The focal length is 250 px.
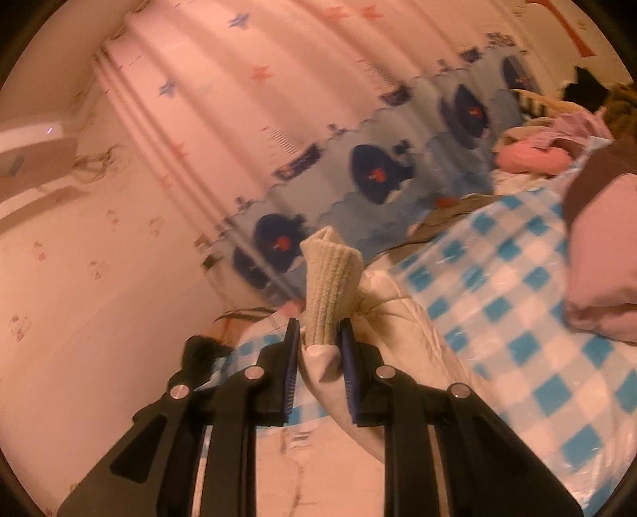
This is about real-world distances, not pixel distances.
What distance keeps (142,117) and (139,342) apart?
39.96 inches

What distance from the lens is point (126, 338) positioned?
30.50 inches

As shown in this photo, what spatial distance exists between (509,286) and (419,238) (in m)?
0.436

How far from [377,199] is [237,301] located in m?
0.794

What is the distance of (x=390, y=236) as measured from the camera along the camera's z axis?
35.80 inches

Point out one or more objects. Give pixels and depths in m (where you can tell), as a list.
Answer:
- whale-print curtain (374, 175): 0.832 m
- sleeve (394, 318)

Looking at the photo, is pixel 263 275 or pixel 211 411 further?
pixel 263 275

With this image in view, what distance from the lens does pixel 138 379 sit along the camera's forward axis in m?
0.710

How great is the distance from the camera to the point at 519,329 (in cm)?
32.5

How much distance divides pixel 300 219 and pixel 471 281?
2.023 feet

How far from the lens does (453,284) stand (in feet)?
1.723

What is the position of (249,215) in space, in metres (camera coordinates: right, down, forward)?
(-0.271, -0.193, 0.910)

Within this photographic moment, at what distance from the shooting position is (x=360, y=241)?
3.019 feet

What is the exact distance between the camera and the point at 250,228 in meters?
0.917

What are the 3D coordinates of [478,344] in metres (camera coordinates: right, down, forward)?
(0.303, 0.150, 0.377)

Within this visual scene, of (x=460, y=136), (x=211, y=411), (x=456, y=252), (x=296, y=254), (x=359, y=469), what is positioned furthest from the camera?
(x=296, y=254)

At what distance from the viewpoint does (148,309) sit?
94.5 centimetres

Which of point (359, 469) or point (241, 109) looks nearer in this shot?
point (359, 469)
